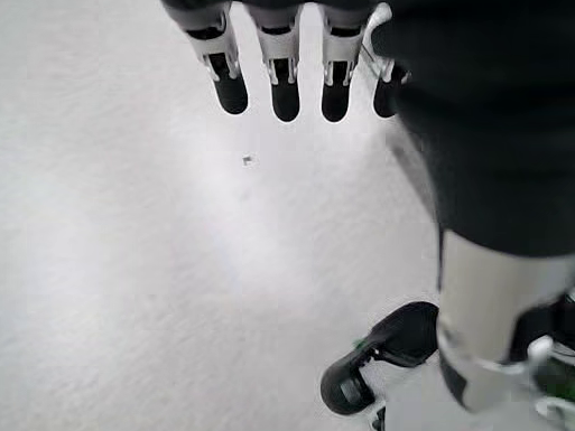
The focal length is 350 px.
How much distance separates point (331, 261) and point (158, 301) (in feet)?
0.772

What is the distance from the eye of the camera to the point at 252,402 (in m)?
0.424

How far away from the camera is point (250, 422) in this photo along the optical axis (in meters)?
0.415

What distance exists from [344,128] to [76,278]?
17.72 inches

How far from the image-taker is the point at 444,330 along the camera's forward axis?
0.089m

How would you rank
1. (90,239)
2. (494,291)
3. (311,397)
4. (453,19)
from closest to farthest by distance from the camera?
(453,19), (494,291), (311,397), (90,239)

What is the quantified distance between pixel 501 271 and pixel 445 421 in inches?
7.39

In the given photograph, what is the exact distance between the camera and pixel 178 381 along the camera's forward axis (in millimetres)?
431

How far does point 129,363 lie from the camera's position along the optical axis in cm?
43.8

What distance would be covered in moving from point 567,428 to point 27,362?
52.4 cm

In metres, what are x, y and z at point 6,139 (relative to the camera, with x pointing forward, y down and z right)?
(0.554, -0.110, -0.405)

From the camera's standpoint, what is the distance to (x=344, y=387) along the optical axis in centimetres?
39.6

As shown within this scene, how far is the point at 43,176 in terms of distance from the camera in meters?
0.534

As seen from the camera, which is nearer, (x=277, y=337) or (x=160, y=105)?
(x=277, y=337)

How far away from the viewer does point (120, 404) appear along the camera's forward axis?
42.0 cm

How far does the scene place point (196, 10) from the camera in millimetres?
94

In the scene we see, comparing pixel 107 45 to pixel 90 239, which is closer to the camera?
pixel 90 239

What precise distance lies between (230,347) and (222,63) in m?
0.379

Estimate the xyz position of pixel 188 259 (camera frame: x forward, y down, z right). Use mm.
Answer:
(495, 61, -133)

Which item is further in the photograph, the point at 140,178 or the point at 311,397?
the point at 140,178

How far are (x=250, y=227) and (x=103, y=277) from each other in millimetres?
197

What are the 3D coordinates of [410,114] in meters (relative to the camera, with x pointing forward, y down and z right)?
(0.065, -0.019, 0.023)

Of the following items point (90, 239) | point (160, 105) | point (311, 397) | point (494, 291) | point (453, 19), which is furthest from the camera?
point (160, 105)
